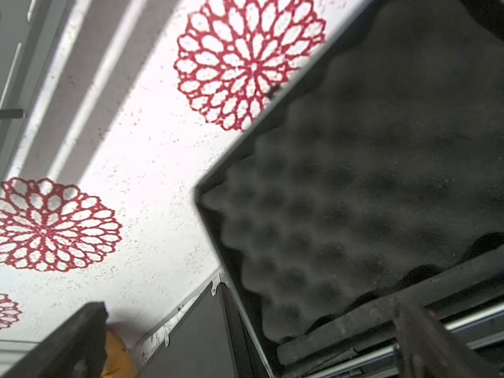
From the fingertips, how far forward (along the gripper axis) is the slim black case at (183, 367) (centimetres)? A rough figure will do. Write numbers in words.
=> Eighteen centimetres.
Relative to my gripper, is the slim black case at (183, 367) on the left or the right?
=> Left.
Compute the distance from the fingertips to the thicker case at (429, 148). Answer in centimetres. A rough figure will do. Write numbers in words.
=> Nineteen centimetres.
